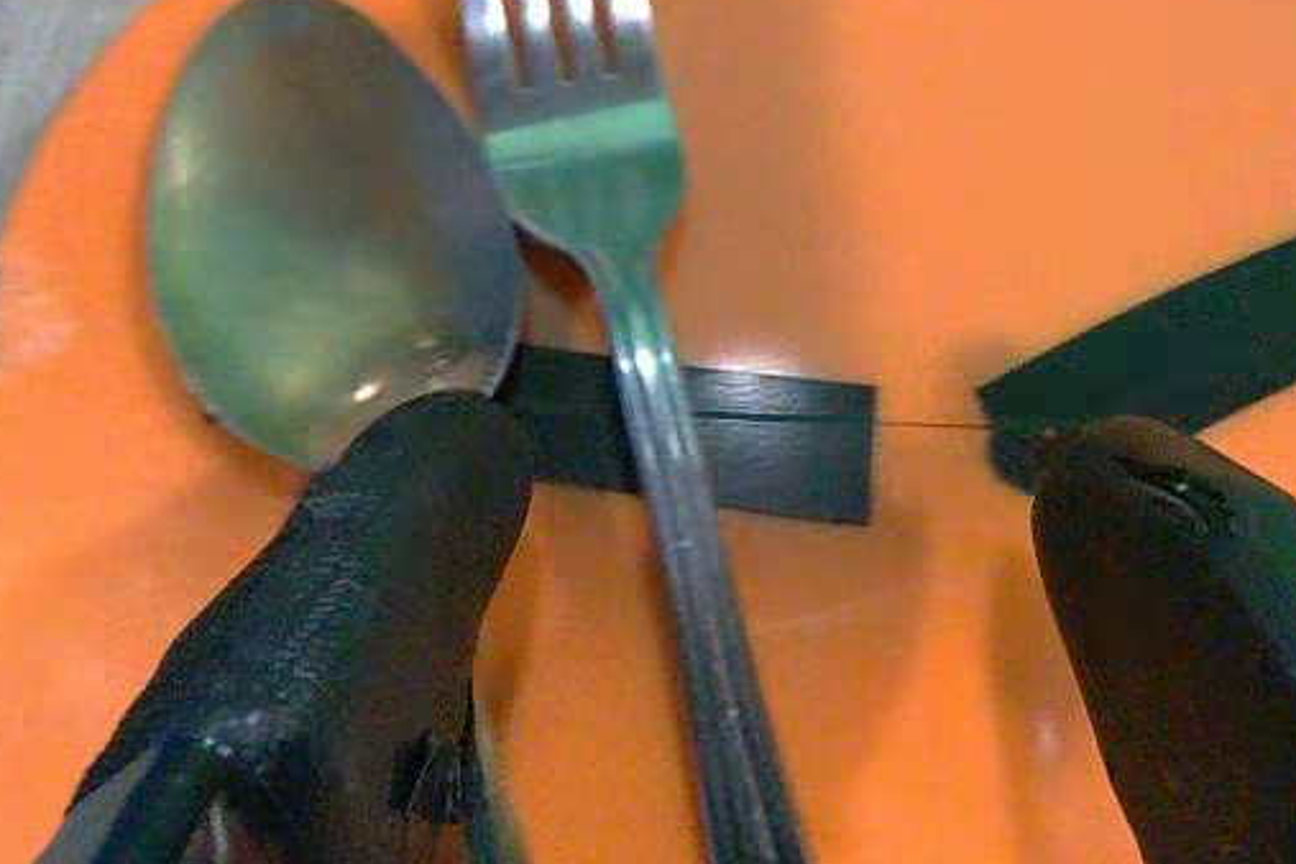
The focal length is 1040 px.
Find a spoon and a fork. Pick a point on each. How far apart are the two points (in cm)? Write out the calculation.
Spoon: pixel (333, 246), depth: about 12.6 cm
Fork: pixel (584, 149), depth: about 13.7 cm
Difference across the image: about 3.3 cm
Depth difference = 13.7 - 12.6 = 1.1 cm
Straight-line distance = sqrt(difference across the image^2 + depth difference^2) = sqrt(3.3^2 + 1.1^2) = 3.5 cm
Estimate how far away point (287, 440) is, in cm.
11.9
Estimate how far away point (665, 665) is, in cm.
11.6
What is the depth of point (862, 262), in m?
0.140
